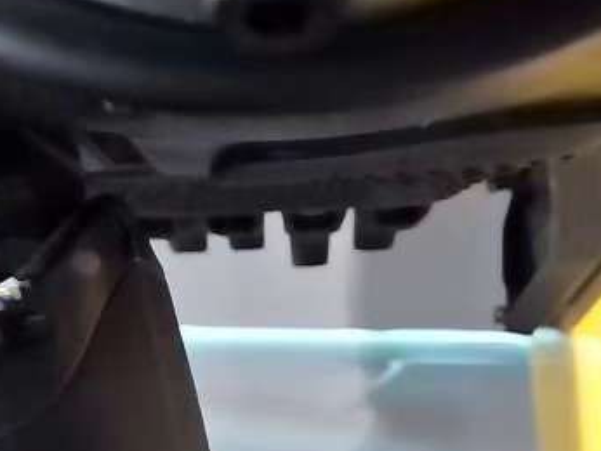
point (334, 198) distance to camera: 8 centimetres
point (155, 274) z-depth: 8 centimetres
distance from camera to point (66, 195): 7 centimetres
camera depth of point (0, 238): 7 centimetres
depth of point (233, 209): 8 centimetres
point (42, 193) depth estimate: 7 centimetres
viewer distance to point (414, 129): 7 centimetres
